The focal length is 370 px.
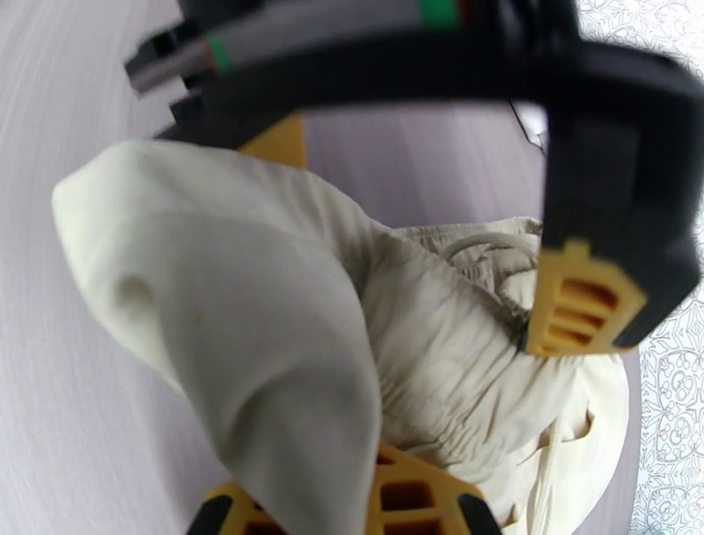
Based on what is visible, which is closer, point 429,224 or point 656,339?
point 429,224

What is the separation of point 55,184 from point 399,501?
0.157 m

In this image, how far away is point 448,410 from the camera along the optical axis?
0.103 metres

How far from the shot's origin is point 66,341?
99mm

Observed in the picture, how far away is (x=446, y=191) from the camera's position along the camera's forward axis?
0.216m

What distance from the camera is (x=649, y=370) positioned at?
39.4 centimetres

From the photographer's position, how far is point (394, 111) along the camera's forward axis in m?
0.210

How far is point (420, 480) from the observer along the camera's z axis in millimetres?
67

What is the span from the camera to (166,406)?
0.114m

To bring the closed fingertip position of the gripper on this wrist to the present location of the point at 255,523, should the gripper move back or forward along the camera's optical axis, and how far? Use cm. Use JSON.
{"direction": "back", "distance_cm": 3.6}

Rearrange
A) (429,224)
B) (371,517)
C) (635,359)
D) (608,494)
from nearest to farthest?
(371,517)
(429,224)
(608,494)
(635,359)

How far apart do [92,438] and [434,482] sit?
0.375 ft

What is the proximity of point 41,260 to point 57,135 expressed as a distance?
5.4cm

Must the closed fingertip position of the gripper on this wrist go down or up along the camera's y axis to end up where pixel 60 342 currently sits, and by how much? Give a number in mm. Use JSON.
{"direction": "up", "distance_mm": 24}

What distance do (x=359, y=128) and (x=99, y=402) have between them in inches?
7.08

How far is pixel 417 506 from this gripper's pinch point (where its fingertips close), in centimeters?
2.7

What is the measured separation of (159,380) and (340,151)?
0.440 feet

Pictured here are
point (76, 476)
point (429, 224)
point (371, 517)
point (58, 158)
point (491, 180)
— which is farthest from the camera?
point (491, 180)

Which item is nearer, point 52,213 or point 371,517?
point 371,517

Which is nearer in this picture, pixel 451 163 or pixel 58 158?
pixel 58 158

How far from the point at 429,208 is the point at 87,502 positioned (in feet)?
0.725

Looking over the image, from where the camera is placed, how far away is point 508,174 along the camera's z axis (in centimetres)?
26.4

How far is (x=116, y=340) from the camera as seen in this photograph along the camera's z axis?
0.110 metres

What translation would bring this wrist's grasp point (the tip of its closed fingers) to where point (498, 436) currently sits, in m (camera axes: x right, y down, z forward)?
(0.045, 0.004, 0.013)

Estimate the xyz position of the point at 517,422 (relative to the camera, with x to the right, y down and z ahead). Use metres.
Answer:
(0.054, 0.049, 0.104)

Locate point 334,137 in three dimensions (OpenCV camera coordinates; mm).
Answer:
(-8, -68, 181)

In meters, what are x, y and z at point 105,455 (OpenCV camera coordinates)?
(-0.088, 0.066, 0.096)
